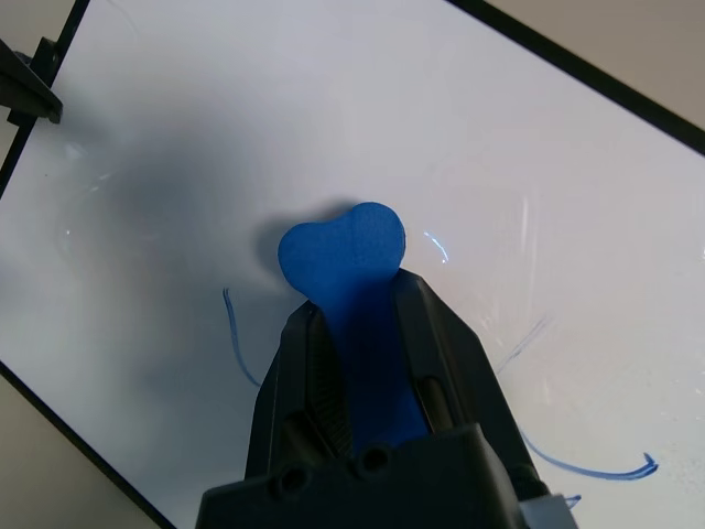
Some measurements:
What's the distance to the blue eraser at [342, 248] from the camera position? 12.3 centimeters
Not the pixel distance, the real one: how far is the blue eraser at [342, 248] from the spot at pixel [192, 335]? 8.0 centimeters
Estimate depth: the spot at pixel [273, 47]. 14.7 centimeters
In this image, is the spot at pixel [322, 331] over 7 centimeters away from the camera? Yep
